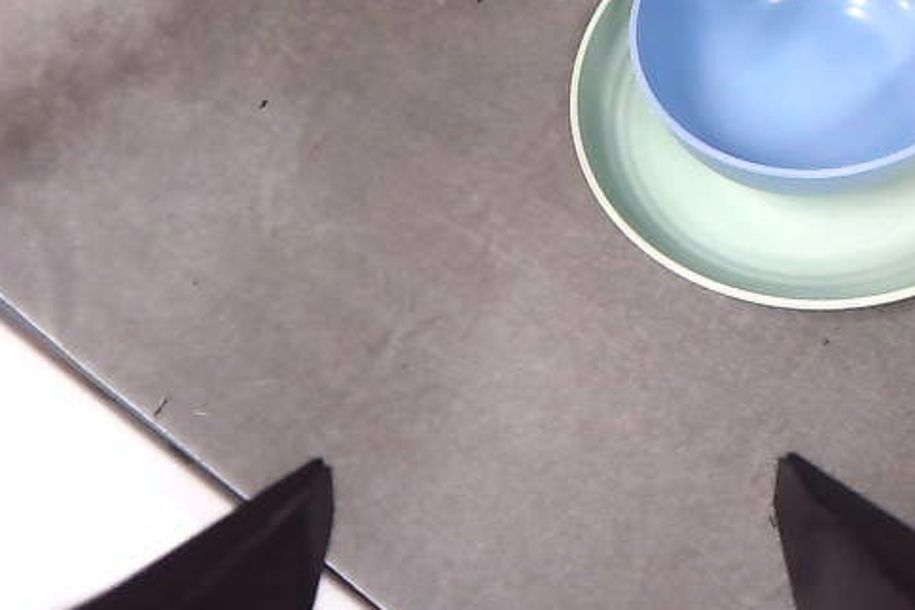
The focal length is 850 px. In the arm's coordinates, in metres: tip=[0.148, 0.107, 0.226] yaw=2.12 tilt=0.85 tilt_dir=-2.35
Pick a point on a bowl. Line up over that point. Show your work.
Bowl: pixel (823, 17)
Going straight down, the gripper lands at: (704, 605)
Gap right in the image ≈ 0.071 m
Gap up in the image ≈ 0.244 m
Image right, in the arm's axes = (cos(yaw), sin(yaw)) = (cos(2.12), sin(2.12)) = (-0.522, 0.853)
Image up, in the arm's axes = (-sin(yaw), cos(yaw)) = (-0.853, -0.522)
Move = gap right × image right + gap up × image up = 0.071 × (-0.522, 0.853) + 0.244 × (-0.853, -0.522) = (-0.245, -0.067) m
Target = tip + move = (0.148, 0.107) + (-0.245, -0.067) = (-0.097, 0.040) m
Distance to move = √((-0.245)² + (-0.067)²) = 0.254 m
Lined up before the move (within 0.02 m)? 0.254 ≥ 0.02, so no
